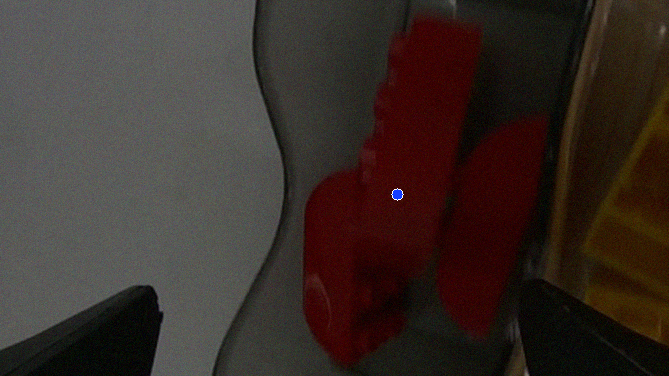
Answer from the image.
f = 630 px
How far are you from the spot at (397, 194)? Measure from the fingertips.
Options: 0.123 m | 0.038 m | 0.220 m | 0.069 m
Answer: 0.038 m
